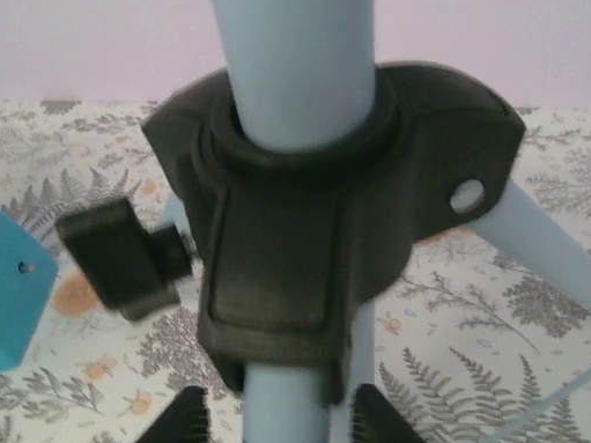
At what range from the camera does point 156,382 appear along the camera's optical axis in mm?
335

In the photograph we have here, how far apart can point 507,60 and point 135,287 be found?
1.500 feet

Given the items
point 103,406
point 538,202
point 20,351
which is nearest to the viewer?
point 103,406

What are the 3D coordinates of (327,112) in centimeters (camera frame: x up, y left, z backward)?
(1.4, -0.4, -6.3)

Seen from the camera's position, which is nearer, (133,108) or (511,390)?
(511,390)

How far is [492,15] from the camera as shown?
42.8 cm

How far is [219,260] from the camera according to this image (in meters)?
0.062

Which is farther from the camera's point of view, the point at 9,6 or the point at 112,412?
the point at 9,6

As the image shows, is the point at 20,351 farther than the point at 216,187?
Yes

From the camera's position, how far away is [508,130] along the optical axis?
7.9cm

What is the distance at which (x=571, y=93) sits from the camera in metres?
0.464

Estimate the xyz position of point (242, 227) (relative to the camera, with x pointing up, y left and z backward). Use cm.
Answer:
(-0.1, 0.7, -6.4)

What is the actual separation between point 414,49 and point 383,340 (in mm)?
274

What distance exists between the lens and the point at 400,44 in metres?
0.464

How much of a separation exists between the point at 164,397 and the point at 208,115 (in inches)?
11.56

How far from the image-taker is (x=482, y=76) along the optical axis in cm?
47.1

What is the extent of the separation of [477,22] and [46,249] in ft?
1.397

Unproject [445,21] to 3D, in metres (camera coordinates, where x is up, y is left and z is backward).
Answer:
(0.172, -0.129, -0.439)

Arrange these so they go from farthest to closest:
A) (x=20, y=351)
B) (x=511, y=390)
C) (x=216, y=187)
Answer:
(x=20, y=351), (x=511, y=390), (x=216, y=187)

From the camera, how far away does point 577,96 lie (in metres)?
0.465

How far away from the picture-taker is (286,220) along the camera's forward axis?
0.207ft

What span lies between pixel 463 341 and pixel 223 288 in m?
0.302

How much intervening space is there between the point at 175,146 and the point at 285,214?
0.031m
